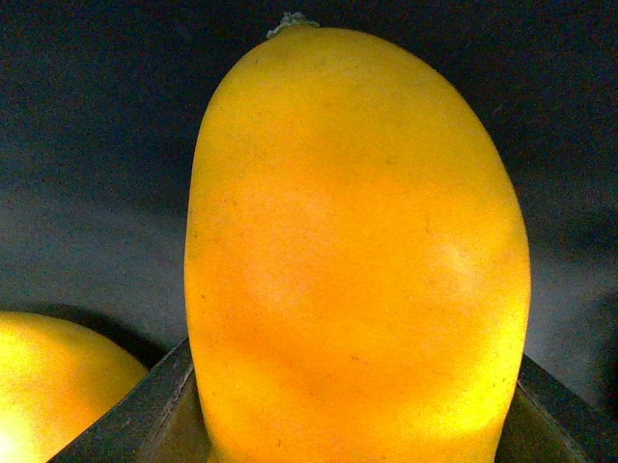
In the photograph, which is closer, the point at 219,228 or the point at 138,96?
the point at 219,228

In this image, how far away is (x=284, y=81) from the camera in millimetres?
63

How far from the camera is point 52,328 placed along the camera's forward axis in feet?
0.41

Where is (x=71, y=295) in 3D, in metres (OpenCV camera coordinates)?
(-0.082, 0.021, 0.132)

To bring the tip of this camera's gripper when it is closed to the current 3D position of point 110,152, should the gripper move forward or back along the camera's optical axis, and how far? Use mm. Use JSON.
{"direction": "forward", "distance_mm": 27}

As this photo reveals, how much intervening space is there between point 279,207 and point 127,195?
9.0 cm

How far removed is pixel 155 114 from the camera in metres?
0.13

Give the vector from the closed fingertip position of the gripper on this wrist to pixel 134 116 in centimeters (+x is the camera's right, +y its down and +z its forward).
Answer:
(-6.5, -6.2, 2.6)

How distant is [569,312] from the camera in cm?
13.9

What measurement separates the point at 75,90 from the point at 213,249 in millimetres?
98

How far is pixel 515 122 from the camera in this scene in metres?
0.13

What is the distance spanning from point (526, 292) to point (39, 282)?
0.15m

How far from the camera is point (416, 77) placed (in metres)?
0.07

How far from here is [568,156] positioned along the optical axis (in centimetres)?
13.5

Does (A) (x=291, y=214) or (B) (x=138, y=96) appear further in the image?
(B) (x=138, y=96)

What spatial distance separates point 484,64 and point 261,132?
0.10m

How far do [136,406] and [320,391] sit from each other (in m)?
0.04

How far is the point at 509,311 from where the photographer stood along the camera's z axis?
0.07m

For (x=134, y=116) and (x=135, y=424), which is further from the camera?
(x=134, y=116)

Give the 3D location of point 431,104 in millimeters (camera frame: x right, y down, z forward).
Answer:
(20, -22, 64)

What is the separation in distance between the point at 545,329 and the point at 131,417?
0.14m

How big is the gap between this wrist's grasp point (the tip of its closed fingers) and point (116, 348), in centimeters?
7.9

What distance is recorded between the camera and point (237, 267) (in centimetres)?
6.3

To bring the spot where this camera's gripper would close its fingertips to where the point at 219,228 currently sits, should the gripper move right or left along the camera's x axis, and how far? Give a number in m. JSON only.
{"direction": "left", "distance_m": 0.023}

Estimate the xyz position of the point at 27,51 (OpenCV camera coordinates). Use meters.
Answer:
(-0.091, -0.060, 0.123)
